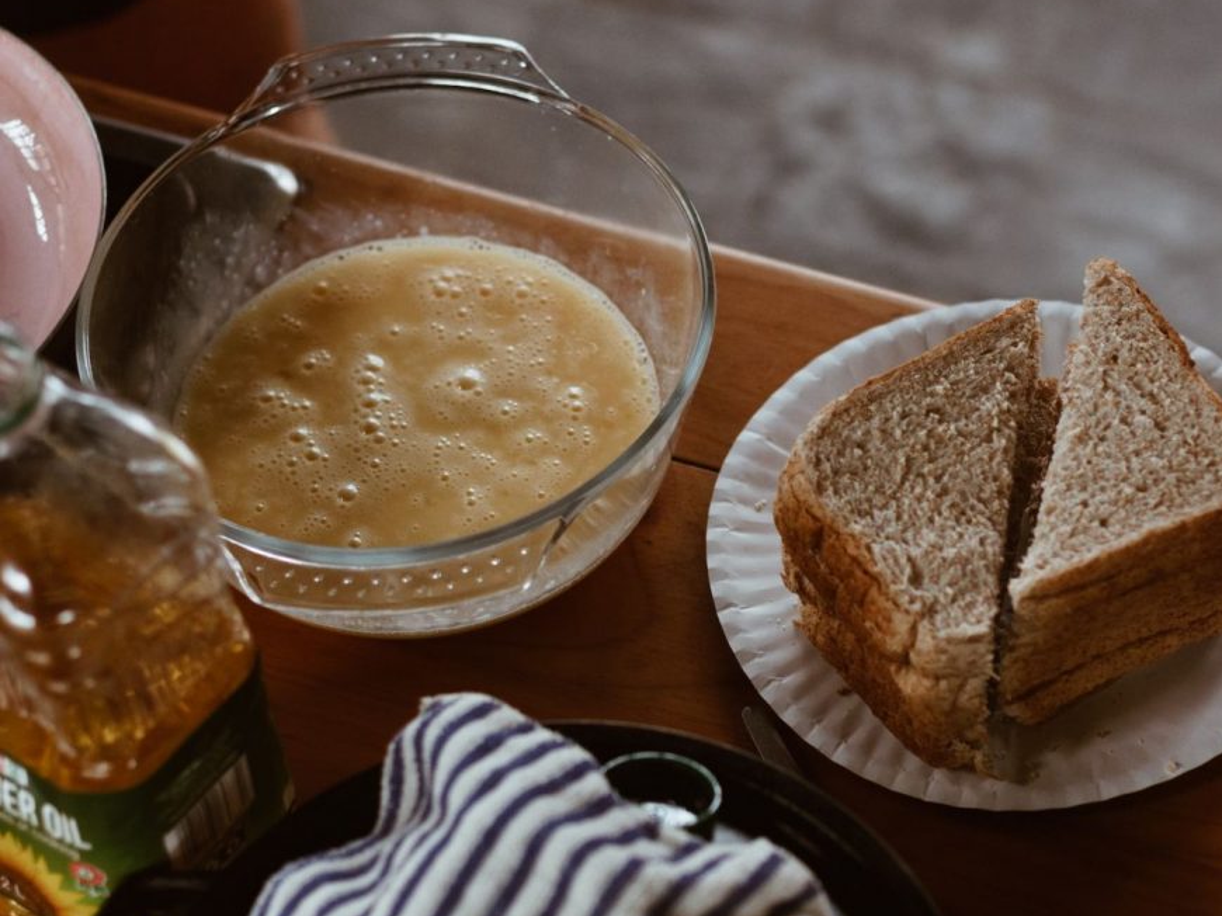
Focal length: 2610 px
From where this photo was taken, how far away is the glass mixing bowl?
103.8 cm
the camera and the white paper plate less than 190 cm apart? True or false?
true
Estimate the distance that separates the white paper plate at pixel <1104, 720> and point <315, 238>.
36.5 cm
How distant is the whole wheat bread at pixel <1019, 521> from the glass mixing bowl at pixel <378, 187>?
29.1 cm
What's the range from the camera to the whole wheat bread at pixel <1019, 521>?
95.5 cm
How far does point <315, 238> lie from the point of view of this shot?
102.6 cm
